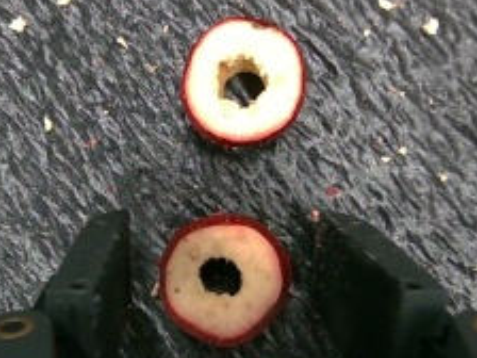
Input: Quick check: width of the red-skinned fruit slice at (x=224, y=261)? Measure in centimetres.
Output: Best guess: 2.9 centimetres.
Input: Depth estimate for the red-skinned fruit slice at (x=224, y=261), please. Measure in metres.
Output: It's about 0.105 metres away.
